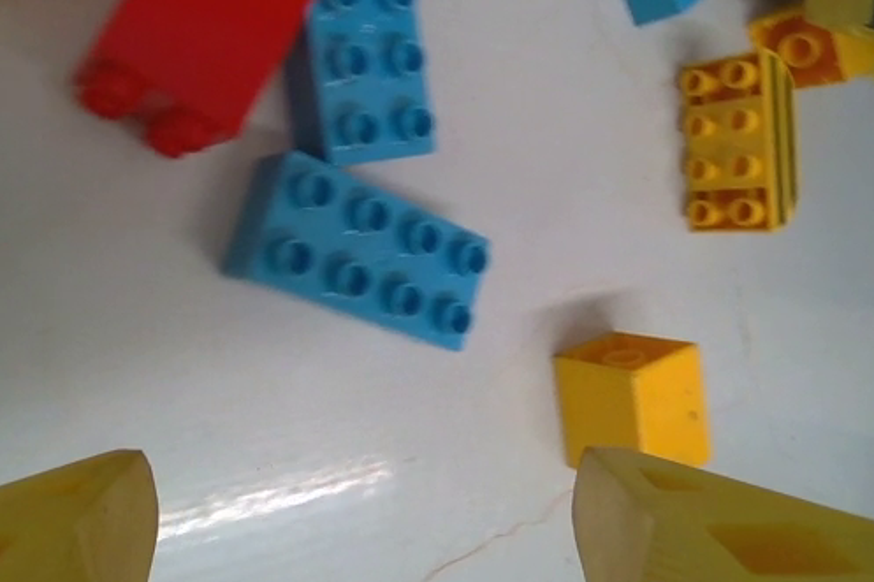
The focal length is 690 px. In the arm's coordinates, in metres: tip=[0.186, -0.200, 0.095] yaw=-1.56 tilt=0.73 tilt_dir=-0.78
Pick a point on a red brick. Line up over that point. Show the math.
Red brick: pixel (194, 29)
Where the gripper would land: (178, 390)
Offset right in the image ≈ -0.007 m (measured parallel to the ground, though from here the point appears right of the landing spot)
Offset up in the image ≈ 0.075 m
Image right, in the arm's axes = (cos(yaw), sin(yaw)) = (cos(-1.56), sin(-1.56)) = (0.011, -1.000)
Image up, in the arm's axes = (-sin(yaw), cos(yaw)) = (1.000, 0.011)
Move = offset right · image right + offset up · image up = -0.007 · (0.011, -1.000) + 0.075 · (1.000, 0.011) = (0.075, 0.008) m
Target = tip + move = (0.186, -0.200) + (0.075, 0.008) = (0.261, -0.192) m
Distance to move = √(0.075² + 0.008²) = 0.075 m
Lined up already (within 0.02 m)? 0.075 ≥ 0.02, so no
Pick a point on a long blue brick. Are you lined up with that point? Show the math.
Long blue brick: pixel (357, 252)
Where the gripper would land: (178, 390)
Offset right in the image ≈ 0.036 m
Offset up in the image ≈ 0.032 m
Image right, in the arm's axes = (cos(yaw), sin(yaw)) = (cos(-1.56), sin(-1.56)) = (0.011, -1.000)
Image up, in the arm's axes = (-sin(yaw), cos(yaw)) = (1.000, 0.011)
Move = offset right · image right + offset up · image up = 0.036 · (0.011, -1.000) + 0.032 · (1.000, 0.011) = (0.032, -0.036) m
Target = tip + move = (0.186, -0.200) + (0.032, -0.036) = (0.218, -0.236) m
Distance to move = √(0.032² + (-0.036)²) = 0.048 m
Lined up (within 0.02 m)? 0.048 ≥ 0.02, so no
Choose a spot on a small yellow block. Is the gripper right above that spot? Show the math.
Small yellow block: pixel (635, 400)
Where the gripper would land: (178, 390)
Offset right in the image ≈ 0.124 m
Offset up in the image ≈ -0.012 m
Image right, in the arm's axes = (cos(yaw), sin(yaw)) = (cos(-1.56), sin(-1.56)) = (0.011, -1.000)
Image up, in the arm's axes = (-sin(yaw), cos(yaw)) = (1.000, 0.011)
Move = offset right · image right + offset up · image up = 0.124 · (0.011, -1.000) + (-0.012) · (1.000, 0.011) = (-0.011, -0.124) m
Target = tip + move = (0.186, -0.200) + (-0.011, -0.124) = (0.175, -0.324) m
Distance to move = √((-0.011)² + (-0.124)²) = 0.124 m
Lined up (within 0.02 m)? 0.124 ≥ 0.02, so no
